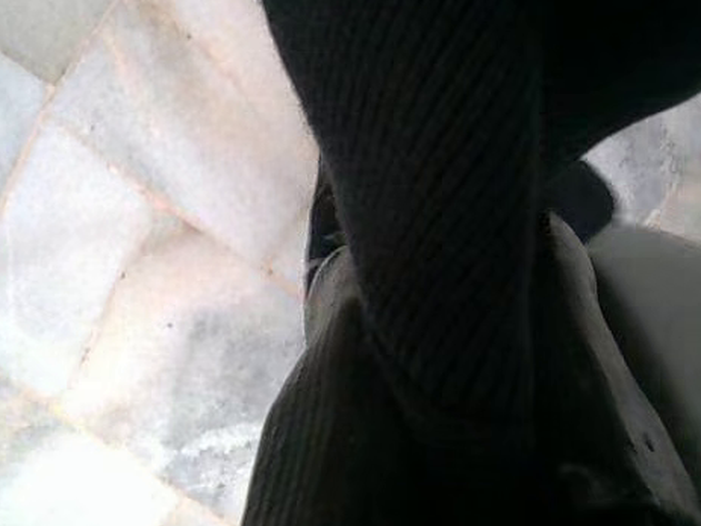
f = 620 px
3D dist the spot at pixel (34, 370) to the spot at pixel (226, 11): 0.419 m
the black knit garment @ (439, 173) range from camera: 0.054 m
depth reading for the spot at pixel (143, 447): 0.679 m
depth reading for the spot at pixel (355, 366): 0.064 m
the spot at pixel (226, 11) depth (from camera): 0.587 m
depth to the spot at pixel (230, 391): 0.654 m
